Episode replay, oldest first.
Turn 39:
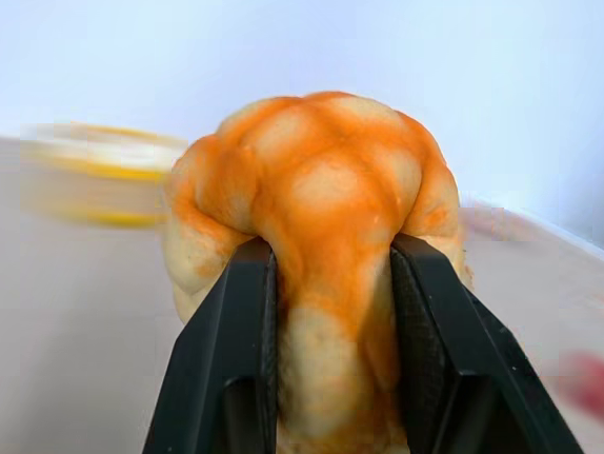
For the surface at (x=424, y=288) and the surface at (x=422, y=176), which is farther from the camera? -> the surface at (x=422, y=176)
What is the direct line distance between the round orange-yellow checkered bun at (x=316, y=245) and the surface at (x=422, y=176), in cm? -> 3.8 centimeters
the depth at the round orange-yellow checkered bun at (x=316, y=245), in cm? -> 7.6 centimeters
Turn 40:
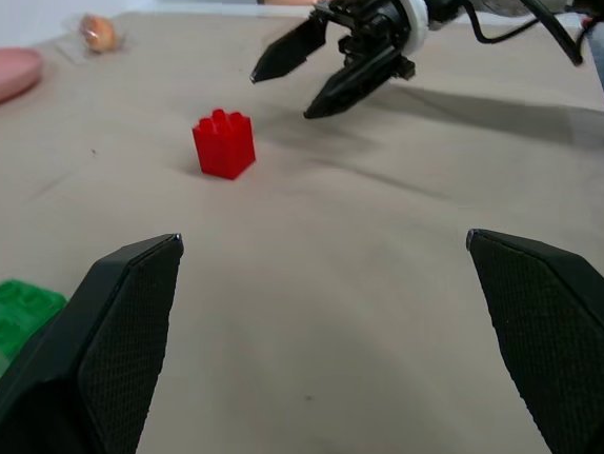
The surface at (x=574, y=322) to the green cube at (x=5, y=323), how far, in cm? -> 19.0 centimeters
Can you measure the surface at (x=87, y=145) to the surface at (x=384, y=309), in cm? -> 29.9 centimeters
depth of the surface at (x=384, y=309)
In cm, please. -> 20.3 centimeters
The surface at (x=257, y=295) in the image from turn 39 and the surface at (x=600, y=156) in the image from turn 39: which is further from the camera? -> the surface at (x=600, y=156) in the image from turn 39
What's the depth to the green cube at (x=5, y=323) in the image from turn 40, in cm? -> 16.2 centimeters
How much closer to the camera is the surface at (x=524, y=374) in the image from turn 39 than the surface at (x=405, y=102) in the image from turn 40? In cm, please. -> 32.4 centimeters
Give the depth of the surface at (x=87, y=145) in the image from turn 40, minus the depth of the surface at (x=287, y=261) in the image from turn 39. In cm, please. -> 28.1 centimeters
